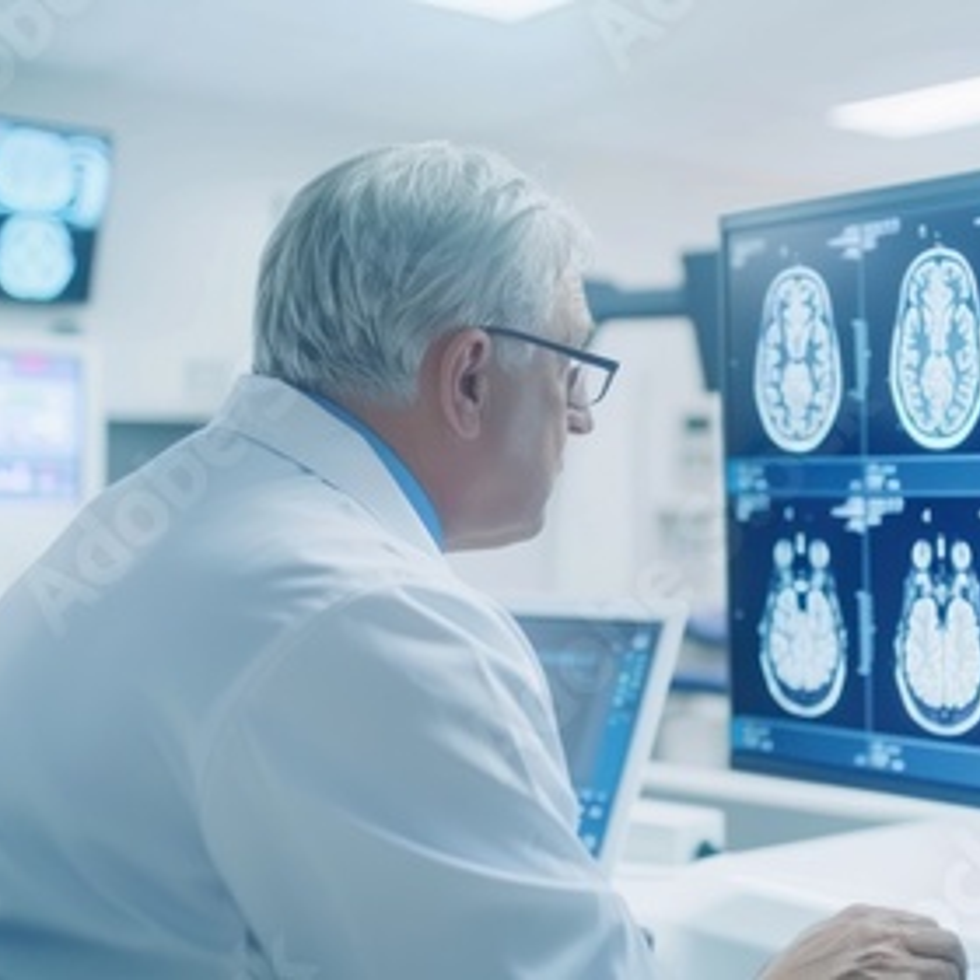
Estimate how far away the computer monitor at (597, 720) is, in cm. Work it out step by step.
Endpoints: (529, 605), (609, 865)
Actual size: about 21.6 cm
Apparent size = sqrt((609 - 529)^2 + (865 - 605)^2) = 272 px
Focal length: about 1640 px
Distance from the camera = focal length * actual size / apparent size = 1640 * 21.6 / 272 = 130.2 cm
